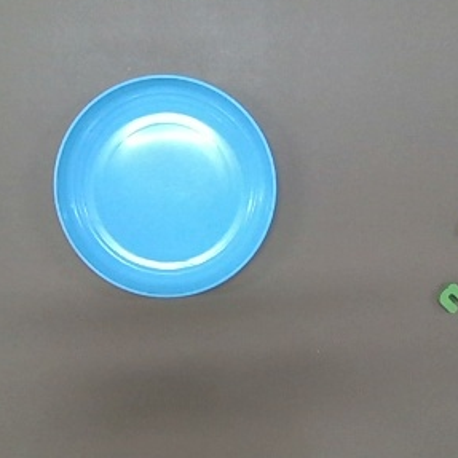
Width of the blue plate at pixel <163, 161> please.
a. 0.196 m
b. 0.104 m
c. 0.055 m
a
